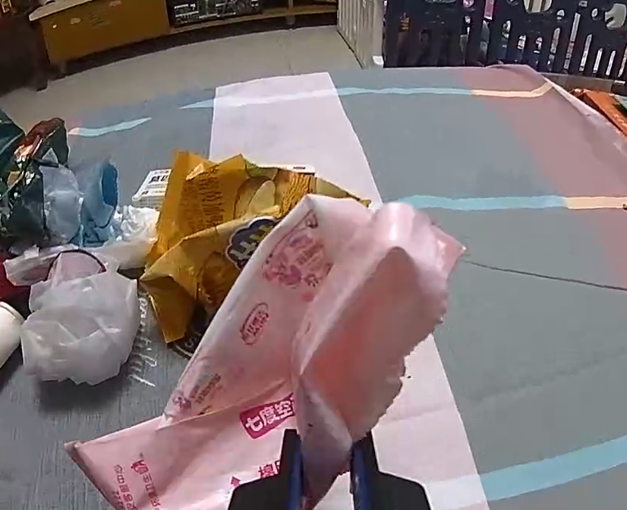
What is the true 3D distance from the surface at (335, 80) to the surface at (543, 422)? Approximately 431 mm
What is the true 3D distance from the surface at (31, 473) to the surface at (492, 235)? Approximately 336 mm
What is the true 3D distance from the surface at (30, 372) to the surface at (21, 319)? Approximately 52 mm
